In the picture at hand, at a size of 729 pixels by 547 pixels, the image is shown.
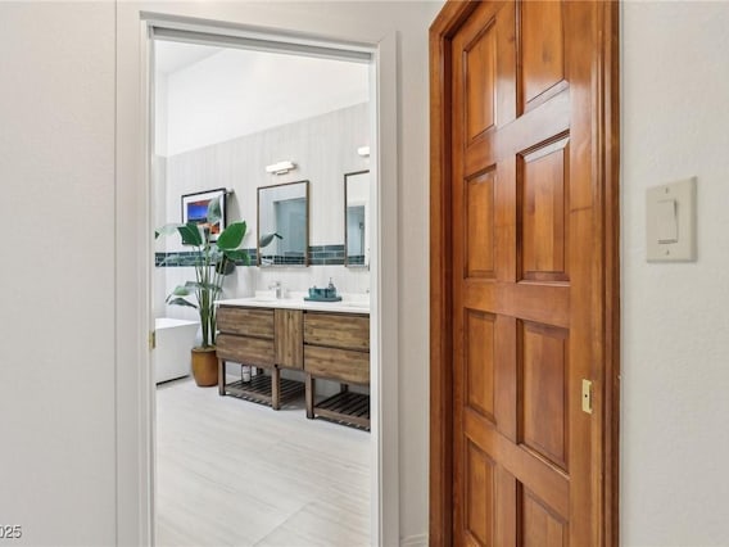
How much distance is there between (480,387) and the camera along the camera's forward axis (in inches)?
50.8

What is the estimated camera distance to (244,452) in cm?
258

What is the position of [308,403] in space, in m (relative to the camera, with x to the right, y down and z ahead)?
(-0.45, 1.04, 3.14)

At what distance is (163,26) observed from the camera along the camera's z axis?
135cm

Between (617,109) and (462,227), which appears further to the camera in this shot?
(462,227)

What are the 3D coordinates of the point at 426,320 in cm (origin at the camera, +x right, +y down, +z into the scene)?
(24, 18, 155)

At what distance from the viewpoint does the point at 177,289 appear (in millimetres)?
4106

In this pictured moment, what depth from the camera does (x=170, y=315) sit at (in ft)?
16.1

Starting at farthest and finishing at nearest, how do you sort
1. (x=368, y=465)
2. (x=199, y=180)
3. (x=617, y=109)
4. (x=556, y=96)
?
(x=199, y=180), (x=368, y=465), (x=556, y=96), (x=617, y=109)

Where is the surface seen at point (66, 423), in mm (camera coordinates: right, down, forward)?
(-961, 481, 1259)

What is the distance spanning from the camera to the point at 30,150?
121 cm

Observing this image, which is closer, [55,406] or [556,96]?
[556,96]

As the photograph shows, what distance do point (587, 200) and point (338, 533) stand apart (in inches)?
69.7

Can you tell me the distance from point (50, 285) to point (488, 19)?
5.18 feet

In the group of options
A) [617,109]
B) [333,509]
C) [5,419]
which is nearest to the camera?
[617,109]

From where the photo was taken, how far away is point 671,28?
0.61 m

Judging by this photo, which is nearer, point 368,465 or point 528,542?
point 528,542

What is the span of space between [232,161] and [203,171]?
503 millimetres

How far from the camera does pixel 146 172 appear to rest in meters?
1.32

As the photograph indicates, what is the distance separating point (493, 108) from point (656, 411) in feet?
2.97

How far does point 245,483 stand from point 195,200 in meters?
3.34

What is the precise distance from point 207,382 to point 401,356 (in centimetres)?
312

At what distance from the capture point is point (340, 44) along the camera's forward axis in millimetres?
1483
